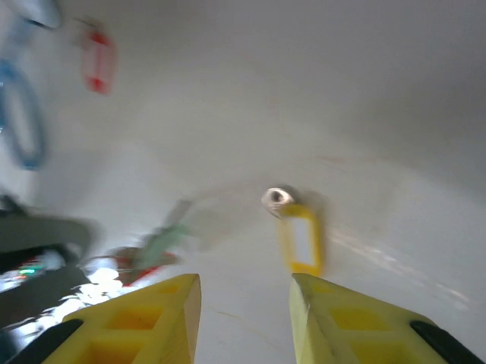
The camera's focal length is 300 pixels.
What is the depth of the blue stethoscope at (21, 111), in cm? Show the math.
Actual size ≈ 17.1 cm
Edges: (17, 20), (24, 167)
Size in pixels = sqrt((24 - 17)^2 + (167 - 20)^2) = 147 px
Depth = focal length * actual size / size in pixels = 300 * 17.1 / 147 = 34.9 cm
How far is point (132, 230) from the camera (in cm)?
27.1
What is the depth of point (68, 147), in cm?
31.1
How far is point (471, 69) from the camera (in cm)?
11.1
